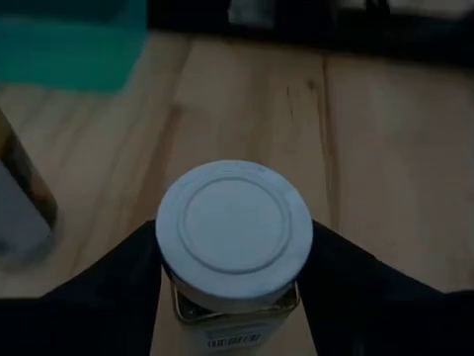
1. open gripper how much for the lid near x=235, y=228?
roughly 4.3cm
2. Depth to the lid near x=235, y=228, please.
Maybe 8.8cm.
